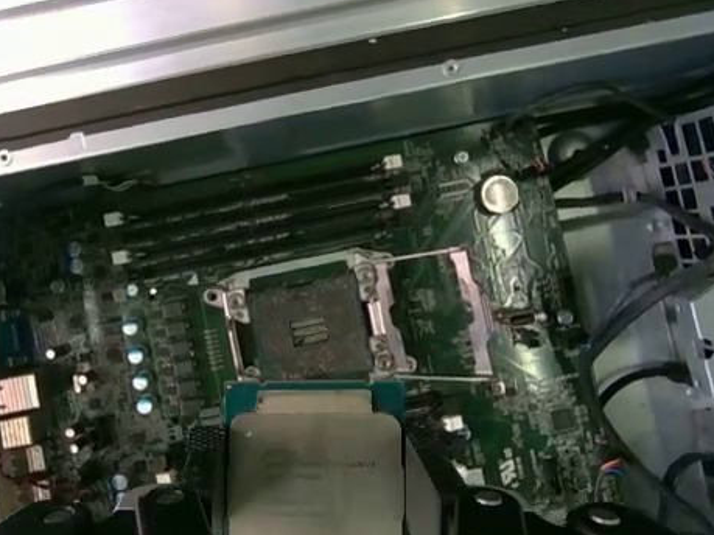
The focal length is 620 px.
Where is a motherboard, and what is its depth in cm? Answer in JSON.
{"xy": [408, 262], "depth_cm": 32.9}
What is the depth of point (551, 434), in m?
0.32
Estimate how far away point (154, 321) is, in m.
0.33
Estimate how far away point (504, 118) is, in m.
0.33
